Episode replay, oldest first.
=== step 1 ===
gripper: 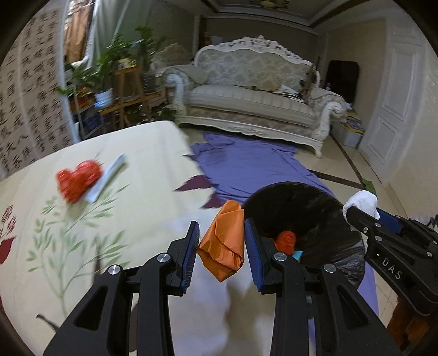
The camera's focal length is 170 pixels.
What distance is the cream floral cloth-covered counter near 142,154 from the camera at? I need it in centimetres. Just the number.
26.7
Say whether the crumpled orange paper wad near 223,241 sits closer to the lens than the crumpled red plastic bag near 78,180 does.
yes
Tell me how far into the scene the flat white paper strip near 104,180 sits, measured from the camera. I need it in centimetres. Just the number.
20.1
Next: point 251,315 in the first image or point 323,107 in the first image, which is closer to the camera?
point 251,315 in the first image
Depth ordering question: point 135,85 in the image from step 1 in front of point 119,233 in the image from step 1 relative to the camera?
no
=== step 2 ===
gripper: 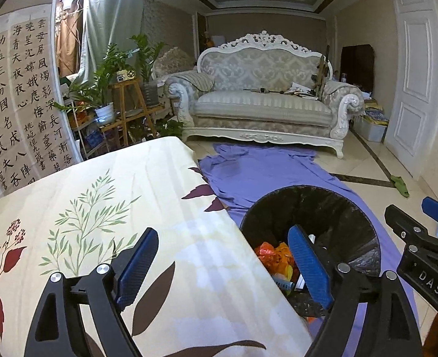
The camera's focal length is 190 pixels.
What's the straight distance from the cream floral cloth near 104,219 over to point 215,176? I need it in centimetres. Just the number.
115.1
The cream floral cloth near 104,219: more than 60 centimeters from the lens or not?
no
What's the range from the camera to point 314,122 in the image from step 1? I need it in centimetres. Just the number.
135.0
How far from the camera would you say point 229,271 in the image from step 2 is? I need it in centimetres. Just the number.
17.3
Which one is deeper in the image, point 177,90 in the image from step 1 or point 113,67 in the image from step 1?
point 177,90 in the image from step 1
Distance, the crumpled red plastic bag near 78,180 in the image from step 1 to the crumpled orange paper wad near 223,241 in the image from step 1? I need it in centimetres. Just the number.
21.5
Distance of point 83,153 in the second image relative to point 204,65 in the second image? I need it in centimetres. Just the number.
171.6
